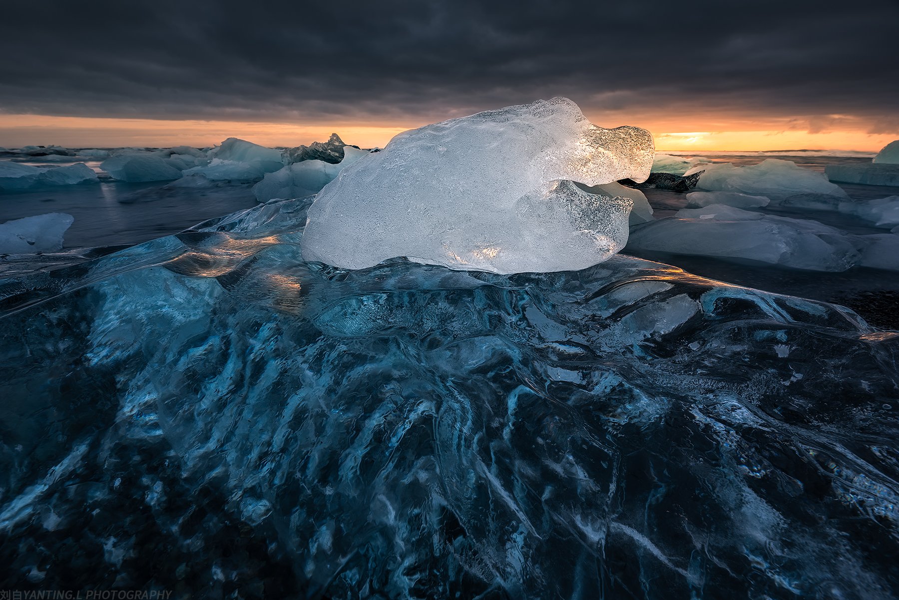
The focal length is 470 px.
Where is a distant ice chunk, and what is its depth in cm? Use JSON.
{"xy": [485, 195], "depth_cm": 91.9}
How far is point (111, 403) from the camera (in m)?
0.666
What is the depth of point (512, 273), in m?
0.948
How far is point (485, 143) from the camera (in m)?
0.947
